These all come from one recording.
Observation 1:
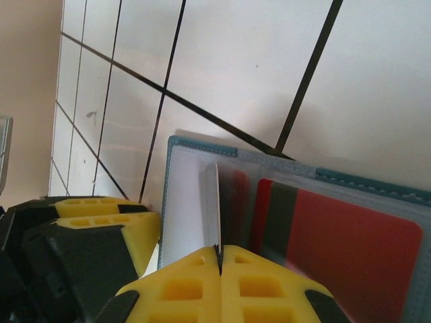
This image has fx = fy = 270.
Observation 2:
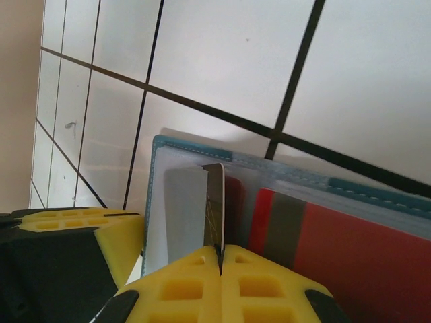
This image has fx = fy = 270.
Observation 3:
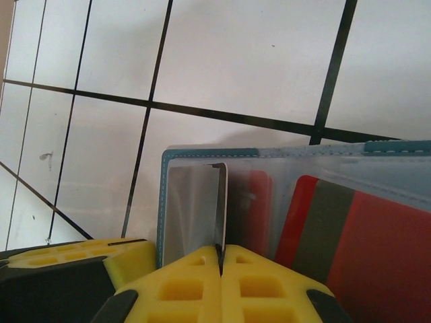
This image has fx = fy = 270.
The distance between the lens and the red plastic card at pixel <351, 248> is 8.3 cm.
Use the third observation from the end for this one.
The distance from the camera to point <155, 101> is 18.9 cm.
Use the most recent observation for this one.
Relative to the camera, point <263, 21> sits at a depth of 11.4 cm.
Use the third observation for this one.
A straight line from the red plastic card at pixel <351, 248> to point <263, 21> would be 9.6 cm long.
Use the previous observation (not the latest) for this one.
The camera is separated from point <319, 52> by 8.6 cm.
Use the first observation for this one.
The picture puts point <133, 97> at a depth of 21.6 cm.
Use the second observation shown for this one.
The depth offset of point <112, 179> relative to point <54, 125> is -11.6 cm.
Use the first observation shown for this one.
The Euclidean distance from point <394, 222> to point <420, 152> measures 2.3 cm.
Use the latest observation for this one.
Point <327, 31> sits 9.7 cm from the camera.
